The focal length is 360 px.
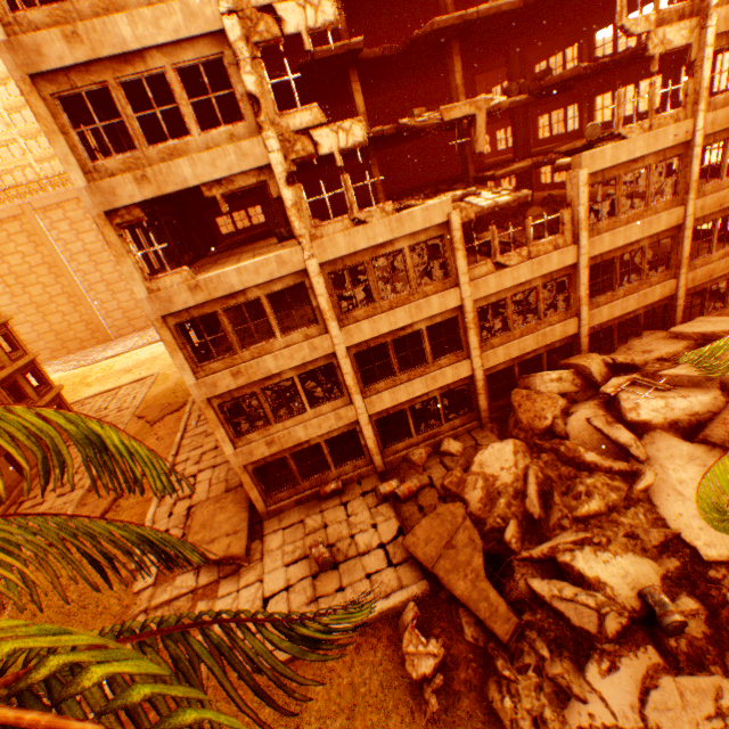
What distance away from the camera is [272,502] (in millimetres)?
14656

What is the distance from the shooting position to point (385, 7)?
61.2 ft

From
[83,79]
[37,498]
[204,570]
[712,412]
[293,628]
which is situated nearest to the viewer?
[293,628]

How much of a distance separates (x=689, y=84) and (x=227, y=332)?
18.2 m

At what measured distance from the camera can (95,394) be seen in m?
35.7

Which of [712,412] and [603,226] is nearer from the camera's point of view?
[712,412]

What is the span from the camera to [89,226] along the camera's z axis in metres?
46.2

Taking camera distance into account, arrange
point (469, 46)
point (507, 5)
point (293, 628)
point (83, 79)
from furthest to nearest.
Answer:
point (469, 46) → point (507, 5) → point (83, 79) → point (293, 628)

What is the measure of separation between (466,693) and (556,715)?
193 cm

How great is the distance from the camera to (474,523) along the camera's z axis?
11.6m

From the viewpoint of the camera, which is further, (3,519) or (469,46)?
(469,46)

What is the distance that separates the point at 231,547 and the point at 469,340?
11.7 m

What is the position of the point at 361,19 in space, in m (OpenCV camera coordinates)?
(-0.15, -18.20, 19.25)

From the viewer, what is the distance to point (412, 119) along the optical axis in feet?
53.0

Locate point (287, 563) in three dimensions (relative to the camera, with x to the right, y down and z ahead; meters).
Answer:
(-2.65, 6.84, 12.55)

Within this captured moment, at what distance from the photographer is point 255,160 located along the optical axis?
10117mm

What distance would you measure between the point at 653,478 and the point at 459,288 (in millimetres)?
8210

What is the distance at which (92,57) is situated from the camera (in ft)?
27.9

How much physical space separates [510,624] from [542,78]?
21.8 meters

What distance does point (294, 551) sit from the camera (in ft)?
42.1

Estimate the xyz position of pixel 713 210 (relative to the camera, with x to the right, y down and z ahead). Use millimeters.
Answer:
(14315, -6328, 14945)

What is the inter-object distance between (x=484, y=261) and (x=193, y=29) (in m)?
10.6

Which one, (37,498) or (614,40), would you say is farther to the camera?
(37,498)
